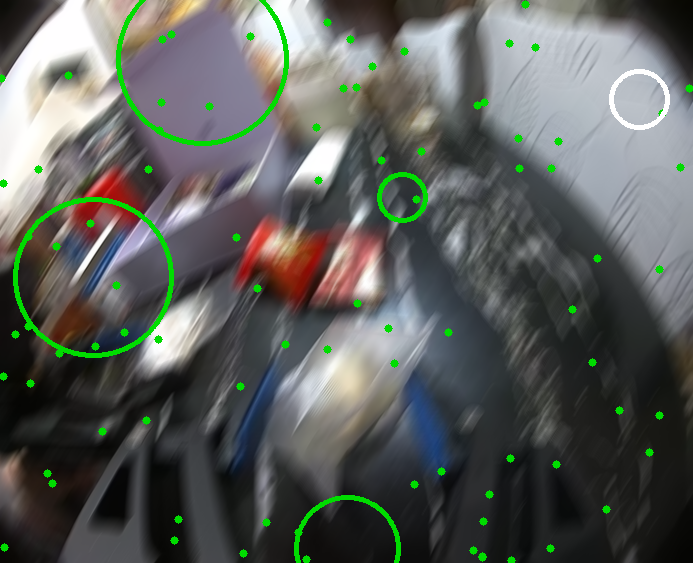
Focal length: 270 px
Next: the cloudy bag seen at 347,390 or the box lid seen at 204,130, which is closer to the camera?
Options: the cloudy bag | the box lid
the cloudy bag
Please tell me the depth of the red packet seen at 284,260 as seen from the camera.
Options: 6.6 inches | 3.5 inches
6.6 inches
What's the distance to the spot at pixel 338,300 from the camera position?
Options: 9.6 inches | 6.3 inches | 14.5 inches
6.3 inches
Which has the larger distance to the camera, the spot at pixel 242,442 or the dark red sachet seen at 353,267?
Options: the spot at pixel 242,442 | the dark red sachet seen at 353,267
the dark red sachet seen at 353,267
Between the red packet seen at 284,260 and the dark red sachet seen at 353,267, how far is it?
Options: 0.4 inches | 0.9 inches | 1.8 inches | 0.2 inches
1.8 inches
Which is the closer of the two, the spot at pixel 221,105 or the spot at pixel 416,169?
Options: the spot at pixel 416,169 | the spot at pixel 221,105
the spot at pixel 416,169
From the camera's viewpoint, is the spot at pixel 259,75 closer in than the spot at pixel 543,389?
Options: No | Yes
No
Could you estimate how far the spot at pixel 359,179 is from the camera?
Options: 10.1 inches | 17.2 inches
10.1 inches
